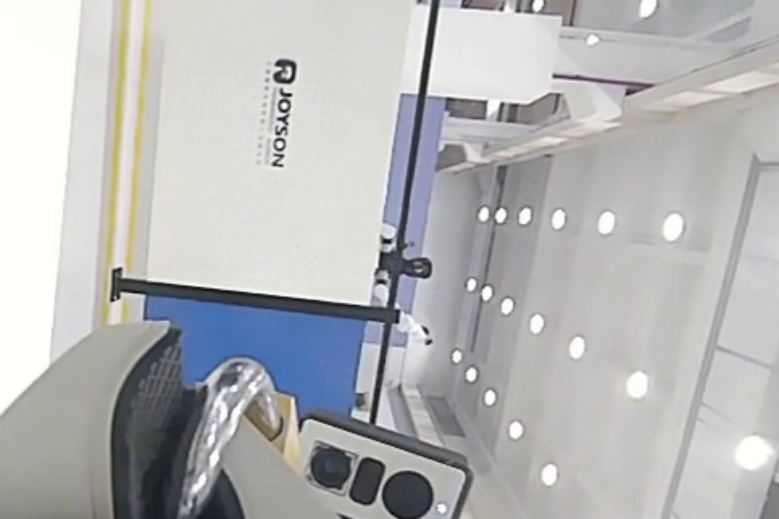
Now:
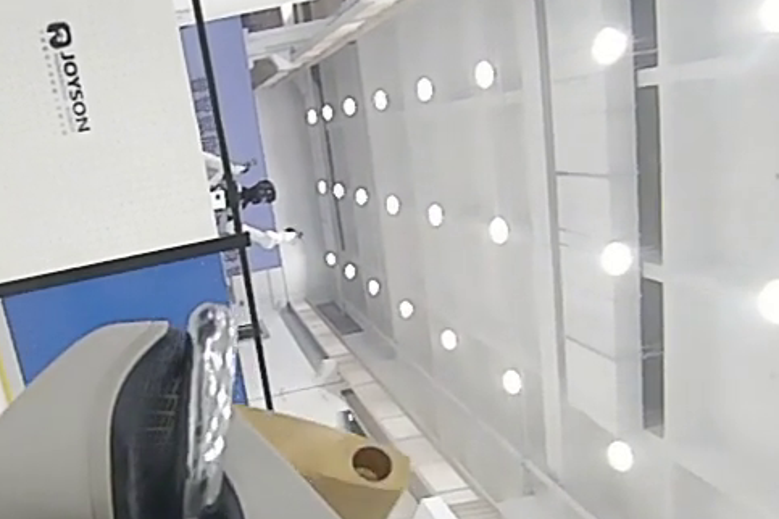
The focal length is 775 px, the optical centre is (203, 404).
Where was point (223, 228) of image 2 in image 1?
[376, 298]
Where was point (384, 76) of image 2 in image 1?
[570, 197]
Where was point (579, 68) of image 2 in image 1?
[775, 251]
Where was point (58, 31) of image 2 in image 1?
[285, 68]
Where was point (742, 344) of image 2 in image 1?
out of view
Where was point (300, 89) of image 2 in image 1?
[481, 185]
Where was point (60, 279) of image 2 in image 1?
[204, 295]
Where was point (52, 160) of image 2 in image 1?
[238, 183]
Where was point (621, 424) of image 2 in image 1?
out of view
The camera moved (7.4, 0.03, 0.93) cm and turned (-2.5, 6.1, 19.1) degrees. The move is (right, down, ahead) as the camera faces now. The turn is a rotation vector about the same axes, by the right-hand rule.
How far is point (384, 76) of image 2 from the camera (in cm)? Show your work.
In image 1: (570, 197)
Lens distortion: small
With the camera's turn undone = (570, 197) rotated by (2.5, -6.1, -19.1) degrees = (390, 76)
Shift in x = 390 - 384 = 6 px, too small to triangulate
Depth by eye ≈ 727.3 cm
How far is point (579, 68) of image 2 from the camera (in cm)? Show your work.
In image 1: (775, 251)
Lens distortion: too large to triangulate
Depth by eye ≈ 512.1 cm
